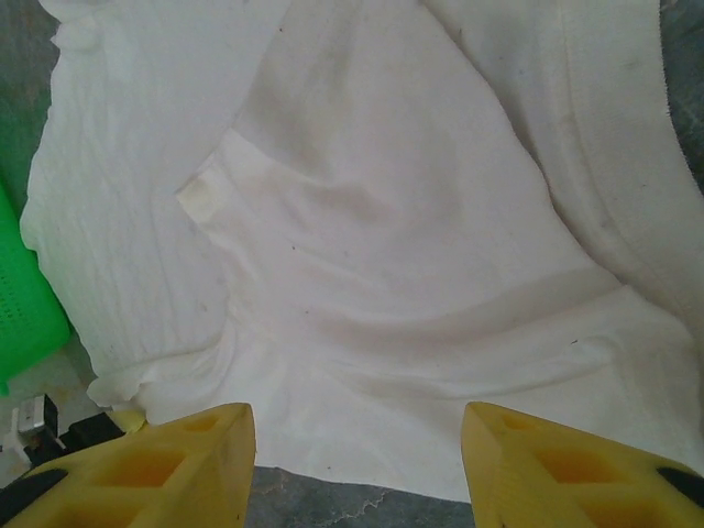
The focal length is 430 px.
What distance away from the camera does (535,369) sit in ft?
0.526

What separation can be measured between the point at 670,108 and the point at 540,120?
1.27 inches

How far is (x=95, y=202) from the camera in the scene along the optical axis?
37.8 cm

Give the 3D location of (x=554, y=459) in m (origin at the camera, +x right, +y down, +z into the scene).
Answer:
(0.033, 0.033, 0.071)

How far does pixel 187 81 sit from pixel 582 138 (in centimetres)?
20.2

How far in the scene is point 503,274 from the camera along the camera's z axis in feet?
0.509

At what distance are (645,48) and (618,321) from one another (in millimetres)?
79

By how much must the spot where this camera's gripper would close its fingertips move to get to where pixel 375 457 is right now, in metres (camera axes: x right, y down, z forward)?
(0.010, 0.073, 0.142)

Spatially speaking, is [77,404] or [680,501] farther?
[77,404]

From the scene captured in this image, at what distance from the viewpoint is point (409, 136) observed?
16.0 centimetres

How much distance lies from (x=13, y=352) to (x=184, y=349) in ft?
1.035

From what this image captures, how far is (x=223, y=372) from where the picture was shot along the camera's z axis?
0.316m

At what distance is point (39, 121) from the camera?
397 mm

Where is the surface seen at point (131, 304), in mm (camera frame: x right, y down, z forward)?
(-214, 42, 407)

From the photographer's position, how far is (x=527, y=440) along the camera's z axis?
72mm

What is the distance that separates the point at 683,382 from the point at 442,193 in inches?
3.80

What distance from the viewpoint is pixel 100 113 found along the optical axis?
12.29 inches

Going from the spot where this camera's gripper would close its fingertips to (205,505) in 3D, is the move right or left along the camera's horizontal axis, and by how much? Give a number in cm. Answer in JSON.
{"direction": "left", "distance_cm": 2.4}

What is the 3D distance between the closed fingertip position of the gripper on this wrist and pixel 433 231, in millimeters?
92

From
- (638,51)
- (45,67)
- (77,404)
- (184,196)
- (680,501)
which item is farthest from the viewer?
(77,404)

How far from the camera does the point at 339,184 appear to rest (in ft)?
0.622

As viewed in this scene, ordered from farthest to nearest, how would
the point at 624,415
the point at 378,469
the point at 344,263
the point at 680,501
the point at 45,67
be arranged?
the point at 45,67
the point at 378,469
the point at 344,263
the point at 624,415
the point at 680,501

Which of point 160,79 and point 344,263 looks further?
point 160,79

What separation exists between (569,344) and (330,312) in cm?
11.5

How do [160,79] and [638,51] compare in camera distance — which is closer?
[638,51]

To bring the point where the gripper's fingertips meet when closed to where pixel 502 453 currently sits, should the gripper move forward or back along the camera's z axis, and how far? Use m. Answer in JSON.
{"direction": "back", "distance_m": 0.024}

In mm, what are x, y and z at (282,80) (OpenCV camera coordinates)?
(-33, -80, 190)
